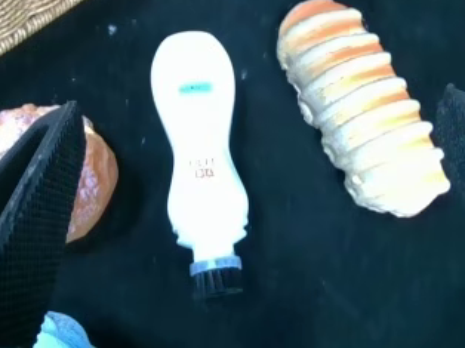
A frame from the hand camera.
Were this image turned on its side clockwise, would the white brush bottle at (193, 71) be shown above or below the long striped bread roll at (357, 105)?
above
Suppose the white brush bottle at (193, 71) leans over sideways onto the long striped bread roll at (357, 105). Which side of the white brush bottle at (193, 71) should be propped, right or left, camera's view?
right
